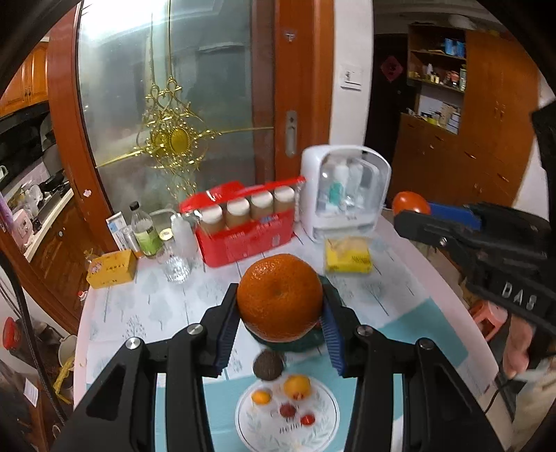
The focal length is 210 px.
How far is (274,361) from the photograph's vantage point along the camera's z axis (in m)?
0.355

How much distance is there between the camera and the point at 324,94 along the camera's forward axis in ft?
1.830

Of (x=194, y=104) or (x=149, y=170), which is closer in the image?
(x=194, y=104)

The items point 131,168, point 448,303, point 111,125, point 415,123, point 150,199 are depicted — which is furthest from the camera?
point 415,123

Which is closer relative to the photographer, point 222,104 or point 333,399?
point 333,399

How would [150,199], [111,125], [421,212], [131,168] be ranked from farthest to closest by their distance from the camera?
[150,199], [131,168], [111,125], [421,212]

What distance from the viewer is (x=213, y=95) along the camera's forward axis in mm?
506

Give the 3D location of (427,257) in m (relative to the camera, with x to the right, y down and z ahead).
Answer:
(1.358, 0.192, 1.567)

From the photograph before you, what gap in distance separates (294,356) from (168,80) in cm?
77.6

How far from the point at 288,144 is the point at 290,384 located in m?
0.667

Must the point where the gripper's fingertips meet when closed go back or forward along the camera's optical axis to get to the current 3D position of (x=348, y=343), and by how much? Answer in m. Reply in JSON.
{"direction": "back", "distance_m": 0.058}

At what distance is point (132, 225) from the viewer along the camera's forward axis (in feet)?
1.794

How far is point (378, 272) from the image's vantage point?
0.585 m

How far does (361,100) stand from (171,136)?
0.643 metres

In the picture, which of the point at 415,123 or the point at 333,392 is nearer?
the point at 333,392

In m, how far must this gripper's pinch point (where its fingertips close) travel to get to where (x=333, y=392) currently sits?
0.376

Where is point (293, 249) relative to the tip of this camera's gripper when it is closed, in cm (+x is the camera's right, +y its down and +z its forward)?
(5.2, 0.9, 53.5)

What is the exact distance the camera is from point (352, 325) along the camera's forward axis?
0.082m

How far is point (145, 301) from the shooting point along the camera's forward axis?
0.501 m

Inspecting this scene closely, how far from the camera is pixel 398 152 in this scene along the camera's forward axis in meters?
1.909

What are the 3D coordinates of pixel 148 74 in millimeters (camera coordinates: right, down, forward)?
(-357, -447, 386)

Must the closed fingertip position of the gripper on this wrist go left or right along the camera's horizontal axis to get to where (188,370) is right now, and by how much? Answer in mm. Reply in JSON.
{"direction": "left", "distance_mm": 29}

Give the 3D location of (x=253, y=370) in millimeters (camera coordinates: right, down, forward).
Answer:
(-44, 258, 351)

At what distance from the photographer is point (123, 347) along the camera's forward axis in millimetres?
59

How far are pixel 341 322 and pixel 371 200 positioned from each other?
62.3cm

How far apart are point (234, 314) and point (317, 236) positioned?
1.976 feet

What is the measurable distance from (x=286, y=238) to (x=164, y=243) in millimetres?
387
